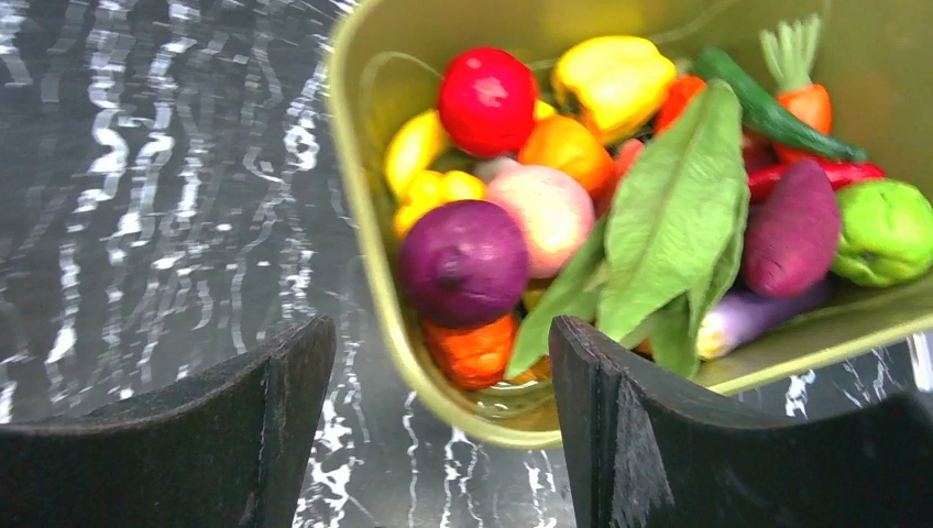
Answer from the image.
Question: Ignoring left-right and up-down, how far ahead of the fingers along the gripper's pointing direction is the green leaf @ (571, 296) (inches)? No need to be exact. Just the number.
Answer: 3

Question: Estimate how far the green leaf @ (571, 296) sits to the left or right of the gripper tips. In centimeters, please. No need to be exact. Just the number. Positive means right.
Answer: 7

